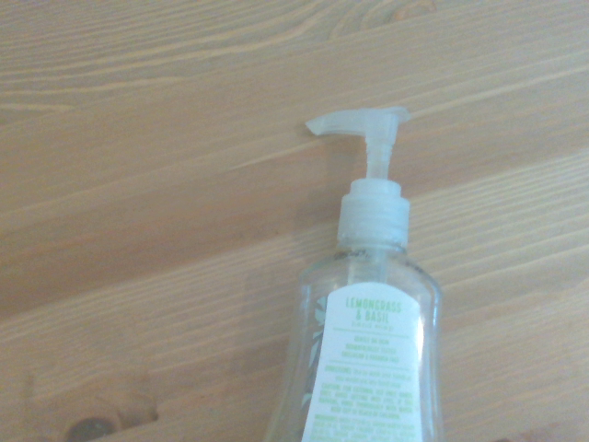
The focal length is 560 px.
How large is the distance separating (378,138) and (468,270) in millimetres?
68

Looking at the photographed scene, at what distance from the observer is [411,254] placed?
0.24m

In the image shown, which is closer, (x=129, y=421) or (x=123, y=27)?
(x=129, y=421)

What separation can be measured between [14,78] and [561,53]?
0.805ft

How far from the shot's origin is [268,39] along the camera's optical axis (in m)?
0.25

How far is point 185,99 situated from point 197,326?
0.10m

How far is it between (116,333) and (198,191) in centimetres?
6.8

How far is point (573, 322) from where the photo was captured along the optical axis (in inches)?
9.17

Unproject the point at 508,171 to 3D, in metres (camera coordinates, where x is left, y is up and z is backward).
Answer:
(-0.094, 0.024, -0.244)

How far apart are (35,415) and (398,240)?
0.16 metres

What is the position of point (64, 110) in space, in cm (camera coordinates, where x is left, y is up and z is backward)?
(9.9, 5.2, -24.6)

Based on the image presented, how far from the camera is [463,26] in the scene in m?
0.26

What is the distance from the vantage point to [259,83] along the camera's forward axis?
0.25m

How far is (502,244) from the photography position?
0.24m

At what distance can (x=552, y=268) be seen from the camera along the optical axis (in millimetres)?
237

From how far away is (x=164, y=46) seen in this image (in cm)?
25.2

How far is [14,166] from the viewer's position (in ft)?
0.79

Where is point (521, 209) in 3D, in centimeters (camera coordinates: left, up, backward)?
(-9.9, 0.8, -24.1)

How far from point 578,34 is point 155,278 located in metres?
0.22
